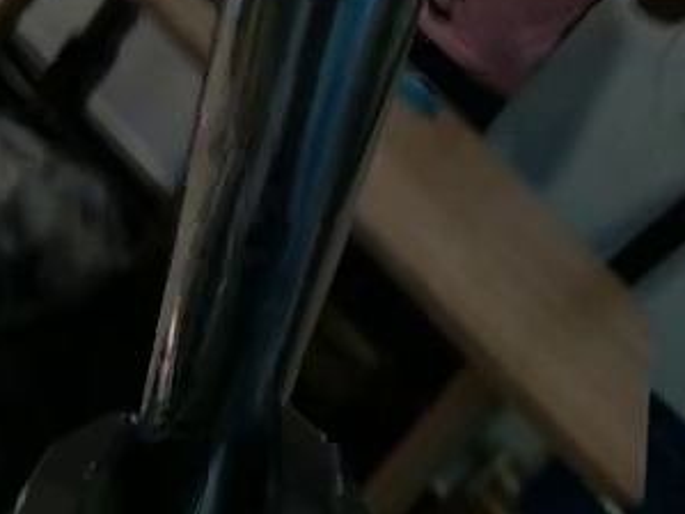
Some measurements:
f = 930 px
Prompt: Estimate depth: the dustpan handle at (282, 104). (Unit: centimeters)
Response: around 7.7 cm

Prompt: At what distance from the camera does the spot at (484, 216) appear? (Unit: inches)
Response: around 38.8 in

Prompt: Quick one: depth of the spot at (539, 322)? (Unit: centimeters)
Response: around 86.1 cm

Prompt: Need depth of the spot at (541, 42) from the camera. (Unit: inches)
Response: around 50.9 in

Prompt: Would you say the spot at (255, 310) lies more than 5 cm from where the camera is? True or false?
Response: true

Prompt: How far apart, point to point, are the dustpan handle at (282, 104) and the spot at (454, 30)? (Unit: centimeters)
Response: around 123.2 cm

